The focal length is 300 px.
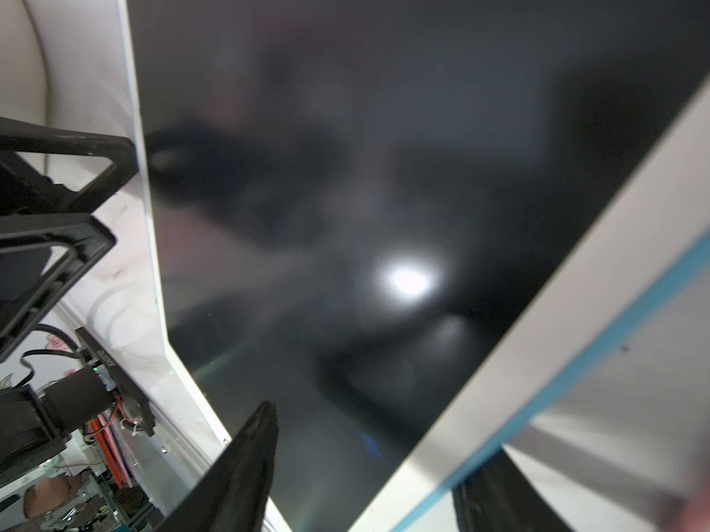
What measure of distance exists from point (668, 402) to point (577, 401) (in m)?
0.016

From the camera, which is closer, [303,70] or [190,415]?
[303,70]

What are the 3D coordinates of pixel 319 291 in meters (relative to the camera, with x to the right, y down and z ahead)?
(-0.012, 0.008, 0.104)

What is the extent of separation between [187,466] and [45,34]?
40.0 centimetres

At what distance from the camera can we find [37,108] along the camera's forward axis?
0.650 ft

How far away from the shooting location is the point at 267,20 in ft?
0.235

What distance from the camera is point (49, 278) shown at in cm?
11.8

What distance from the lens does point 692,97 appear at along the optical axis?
0.139 ft

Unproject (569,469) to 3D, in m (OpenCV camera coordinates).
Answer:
(0.058, 0.051, 0.082)

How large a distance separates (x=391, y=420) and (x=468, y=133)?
3.73 inches

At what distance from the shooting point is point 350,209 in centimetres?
8.0

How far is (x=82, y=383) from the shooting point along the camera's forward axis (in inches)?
15.62

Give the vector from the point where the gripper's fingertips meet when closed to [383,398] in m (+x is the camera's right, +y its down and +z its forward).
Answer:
(0.009, -0.003, 0.013)

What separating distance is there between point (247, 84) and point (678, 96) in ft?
0.300

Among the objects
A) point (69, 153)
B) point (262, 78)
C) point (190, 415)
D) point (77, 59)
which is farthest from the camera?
point (190, 415)

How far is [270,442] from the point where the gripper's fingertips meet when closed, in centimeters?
2.8

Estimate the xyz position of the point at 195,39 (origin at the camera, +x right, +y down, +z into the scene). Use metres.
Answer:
(-0.049, -0.064, 0.088)

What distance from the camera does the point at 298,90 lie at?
0.243 ft

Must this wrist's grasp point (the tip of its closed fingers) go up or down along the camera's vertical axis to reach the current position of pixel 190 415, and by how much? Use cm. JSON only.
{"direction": "down", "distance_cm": 8.3}

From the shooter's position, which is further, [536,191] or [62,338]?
[62,338]

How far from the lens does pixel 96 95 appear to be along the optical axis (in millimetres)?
160

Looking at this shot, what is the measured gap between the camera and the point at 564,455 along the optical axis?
0.082 m

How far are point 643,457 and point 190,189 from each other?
0.166 metres

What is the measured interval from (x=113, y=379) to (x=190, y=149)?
0.434m

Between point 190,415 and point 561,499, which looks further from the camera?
point 190,415

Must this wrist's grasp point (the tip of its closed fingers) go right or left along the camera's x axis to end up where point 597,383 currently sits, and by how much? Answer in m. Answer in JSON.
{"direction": "right", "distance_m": 0.056}

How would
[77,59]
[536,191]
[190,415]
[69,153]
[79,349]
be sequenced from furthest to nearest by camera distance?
1. [79,349]
2. [190,415]
3. [77,59]
4. [69,153]
5. [536,191]
